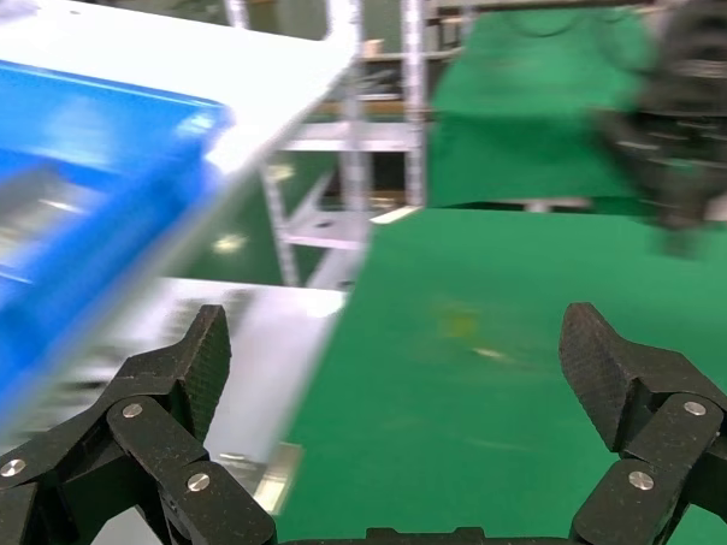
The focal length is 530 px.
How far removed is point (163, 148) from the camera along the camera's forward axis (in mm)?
309

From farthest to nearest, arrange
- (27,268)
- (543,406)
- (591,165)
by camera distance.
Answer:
1. (591,165)
2. (543,406)
3. (27,268)

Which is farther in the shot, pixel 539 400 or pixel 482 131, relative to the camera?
pixel 482 131

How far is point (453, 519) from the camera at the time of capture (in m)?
0.439

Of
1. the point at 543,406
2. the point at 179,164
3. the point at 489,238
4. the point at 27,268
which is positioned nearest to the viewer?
the point at 27,268

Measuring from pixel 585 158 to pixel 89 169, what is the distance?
41.99 inches

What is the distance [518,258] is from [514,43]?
42.56 inches

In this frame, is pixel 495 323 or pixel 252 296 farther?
pixel 252 296

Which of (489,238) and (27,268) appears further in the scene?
(489,238)

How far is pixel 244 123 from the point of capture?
1.563 ft

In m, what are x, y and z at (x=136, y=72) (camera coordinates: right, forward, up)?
(-0.249, 0.573, 0.219)

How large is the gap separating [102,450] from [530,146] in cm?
122.4

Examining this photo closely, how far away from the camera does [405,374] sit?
22.43 inches

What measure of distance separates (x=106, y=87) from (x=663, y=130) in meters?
0.378

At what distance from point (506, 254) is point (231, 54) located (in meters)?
0.433

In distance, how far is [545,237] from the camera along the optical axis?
754mm

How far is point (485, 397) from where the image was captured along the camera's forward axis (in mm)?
537

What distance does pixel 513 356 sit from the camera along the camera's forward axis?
0.580 meters

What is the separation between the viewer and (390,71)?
1611 millimetres

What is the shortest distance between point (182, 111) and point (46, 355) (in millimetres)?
204

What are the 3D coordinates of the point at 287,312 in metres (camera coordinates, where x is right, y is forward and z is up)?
(-0.118, 0.808, -0.062)

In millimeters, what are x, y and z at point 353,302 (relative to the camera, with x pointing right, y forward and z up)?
(-13, 670, -39)

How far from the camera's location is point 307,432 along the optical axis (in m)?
0.518
